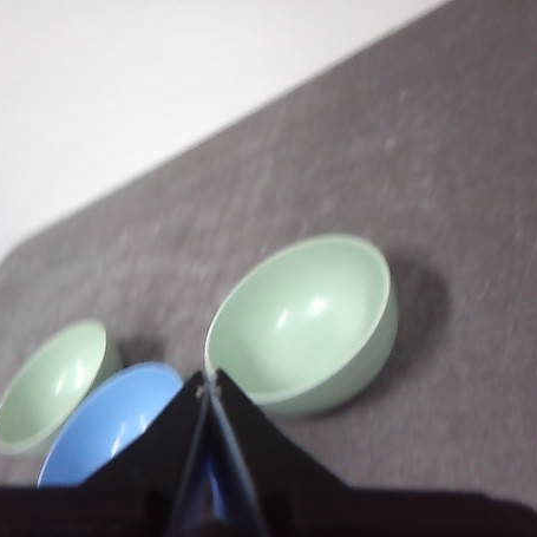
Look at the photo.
> I want to know the distance between the gripper fingertips and the green bowl at (303, 331).
Approx. 11.2 inches
> If the gripper moves 7 inches in the direction it points, is it still short of the blue bowl at (123, 406), or not? Return a boolean.
True
> how much to nudge the hand left or right for the blue bowl at (123, 406)
Left: 2.7 inches
> Along the gripper frame's vertical axis, how far is the blue bowl at (123, 406) from where the gripper points?
Down: 6.9 inches
